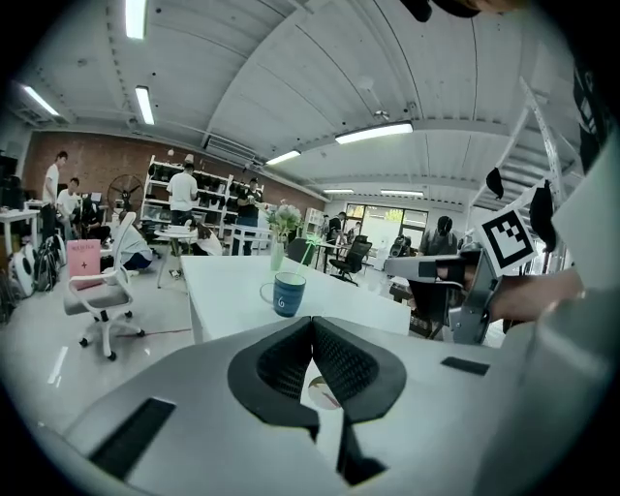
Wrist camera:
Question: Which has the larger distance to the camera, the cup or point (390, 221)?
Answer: point (390, 221)

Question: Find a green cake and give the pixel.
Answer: not in view

